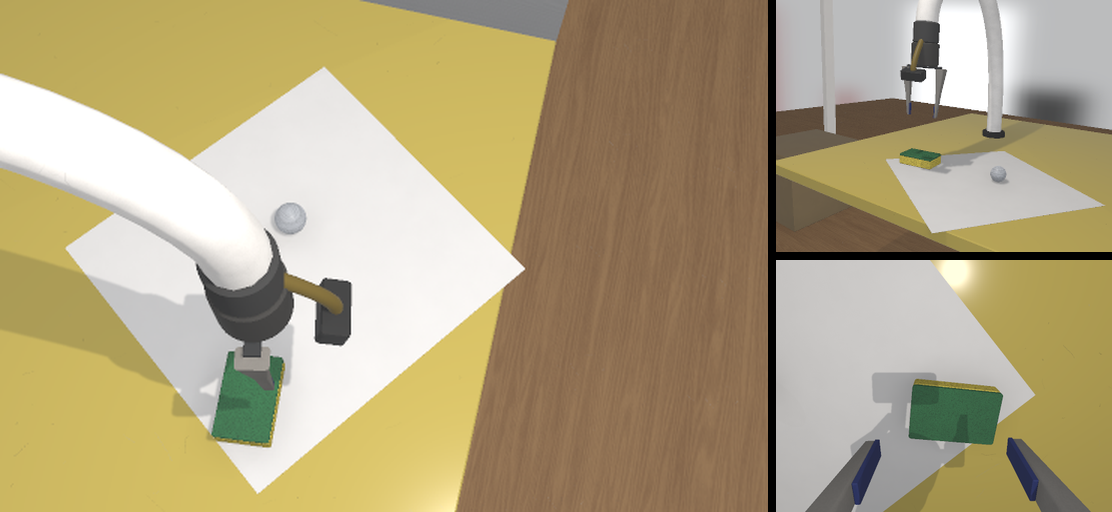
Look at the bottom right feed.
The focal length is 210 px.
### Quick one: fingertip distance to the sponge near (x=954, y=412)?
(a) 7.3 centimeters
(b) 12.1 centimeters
(b)

